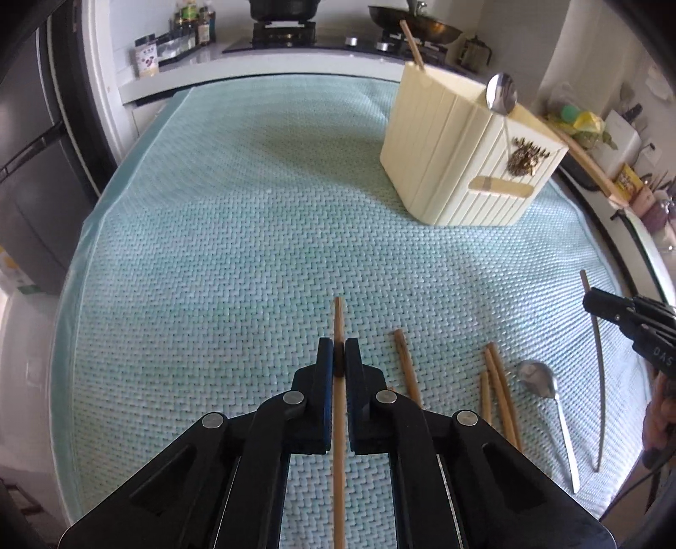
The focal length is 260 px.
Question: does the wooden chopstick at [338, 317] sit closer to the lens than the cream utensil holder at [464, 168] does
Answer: yep

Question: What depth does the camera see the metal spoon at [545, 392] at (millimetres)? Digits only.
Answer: 146

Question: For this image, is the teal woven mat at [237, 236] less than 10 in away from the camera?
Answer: yep

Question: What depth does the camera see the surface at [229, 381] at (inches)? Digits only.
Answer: 6

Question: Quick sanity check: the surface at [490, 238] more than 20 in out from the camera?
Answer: nope

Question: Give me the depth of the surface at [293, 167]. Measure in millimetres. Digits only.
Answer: 250

